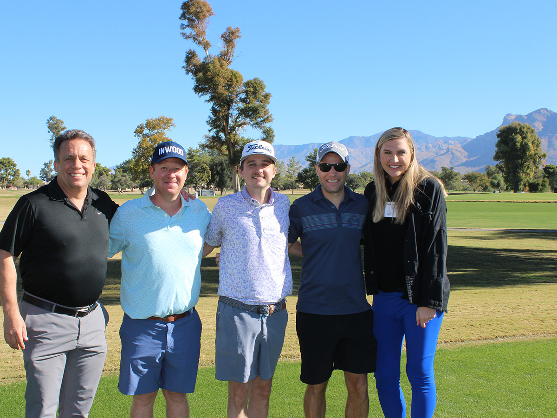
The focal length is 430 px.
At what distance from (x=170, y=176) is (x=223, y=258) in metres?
0.72

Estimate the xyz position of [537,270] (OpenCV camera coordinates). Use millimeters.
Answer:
(7491, 1764, 12678)

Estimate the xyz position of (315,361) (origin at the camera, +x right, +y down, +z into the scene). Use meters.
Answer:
(0.27, 1.11, 3.15)

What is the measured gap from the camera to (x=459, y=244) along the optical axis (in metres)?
18.4

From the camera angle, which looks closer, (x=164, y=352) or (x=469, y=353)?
(x=164, y=352)

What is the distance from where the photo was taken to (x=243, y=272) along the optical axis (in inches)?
119

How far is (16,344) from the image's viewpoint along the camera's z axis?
108 inches

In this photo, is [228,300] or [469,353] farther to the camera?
[469,353]

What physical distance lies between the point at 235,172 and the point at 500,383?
2837 cm

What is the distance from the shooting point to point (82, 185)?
297 cm

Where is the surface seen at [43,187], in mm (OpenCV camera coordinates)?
(-1607, -144, 2941)

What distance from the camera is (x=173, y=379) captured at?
10.0ft

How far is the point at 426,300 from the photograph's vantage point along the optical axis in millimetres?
2954

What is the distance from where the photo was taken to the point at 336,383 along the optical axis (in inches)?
158

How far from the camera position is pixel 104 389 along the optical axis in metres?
3.84

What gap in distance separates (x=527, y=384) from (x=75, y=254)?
12.4 feet

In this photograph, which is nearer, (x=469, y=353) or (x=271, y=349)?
(x=271, y=349)

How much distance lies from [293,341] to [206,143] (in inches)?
1115

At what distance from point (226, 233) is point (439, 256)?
1497 millimetres

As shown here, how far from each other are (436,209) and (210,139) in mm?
29442

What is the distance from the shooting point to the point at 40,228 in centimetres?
278
